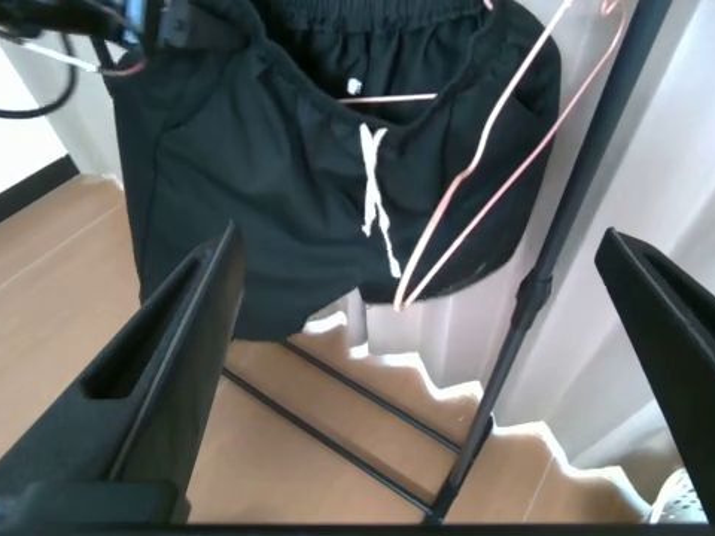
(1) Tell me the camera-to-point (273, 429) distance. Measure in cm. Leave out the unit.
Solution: 128.1
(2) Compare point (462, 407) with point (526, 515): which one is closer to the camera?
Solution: point (526, 515)
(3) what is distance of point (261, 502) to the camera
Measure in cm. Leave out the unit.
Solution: 116.9
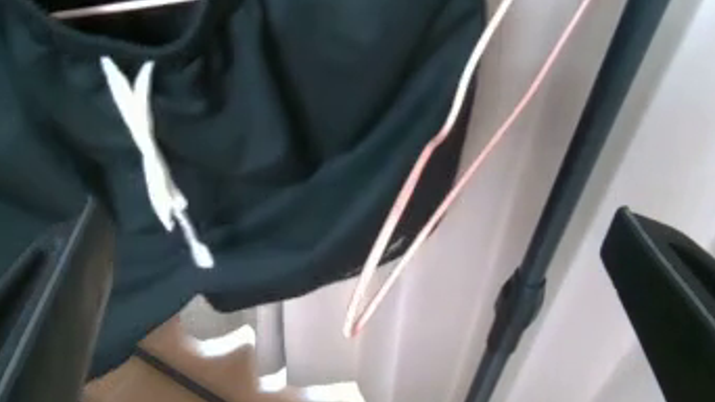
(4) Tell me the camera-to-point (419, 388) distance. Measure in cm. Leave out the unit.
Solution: 118.5
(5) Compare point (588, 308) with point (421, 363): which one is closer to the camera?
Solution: point (588, 308)
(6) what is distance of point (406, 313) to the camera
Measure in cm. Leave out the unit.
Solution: 101.5
